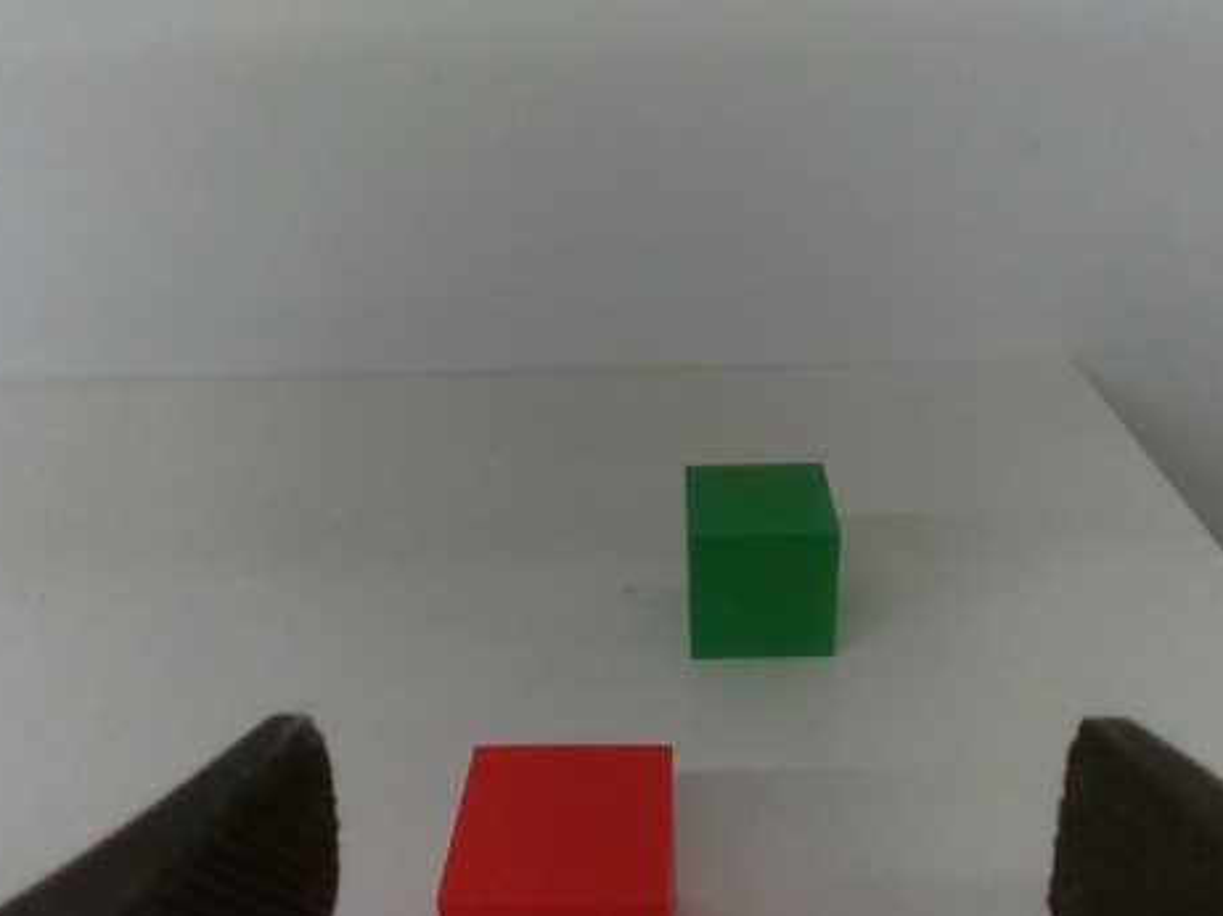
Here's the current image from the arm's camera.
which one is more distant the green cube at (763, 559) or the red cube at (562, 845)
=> The green cube
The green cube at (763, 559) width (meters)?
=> 0.050 meters
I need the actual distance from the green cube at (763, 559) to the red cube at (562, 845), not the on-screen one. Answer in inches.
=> 6.0 inches
